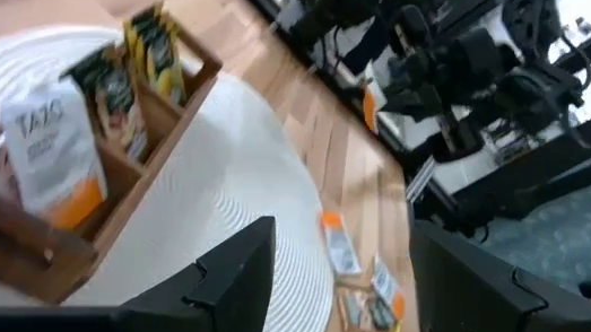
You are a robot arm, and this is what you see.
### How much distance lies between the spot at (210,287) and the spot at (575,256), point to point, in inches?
101.4 inches.

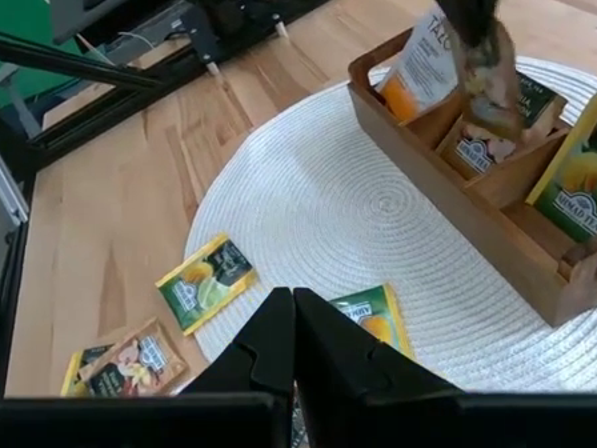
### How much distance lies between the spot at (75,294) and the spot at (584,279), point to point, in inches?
16.3 inches.

